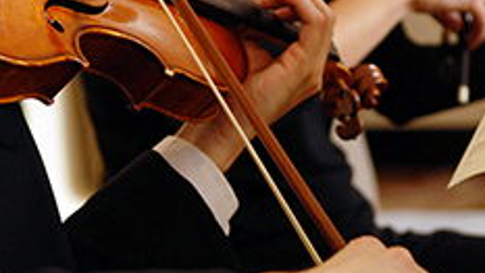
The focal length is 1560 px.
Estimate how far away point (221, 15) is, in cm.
139.9
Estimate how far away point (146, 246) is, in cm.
136.7
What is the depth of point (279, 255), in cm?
161.3
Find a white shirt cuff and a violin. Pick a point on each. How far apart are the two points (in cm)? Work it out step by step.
White shirt cuff: at (200, 178), depth ≈ 138.8 cm
Violin: at (50, 5), depth ≈ 130.5 cm
Difference in the image plane ≈ 19.0 cm
Depth difference = 138.8 − 130.5 = 8.3 cm
Distance = √(difference in the image plane² + depth difference²) = √(19.0² + 8.3²) = 20.7 cm
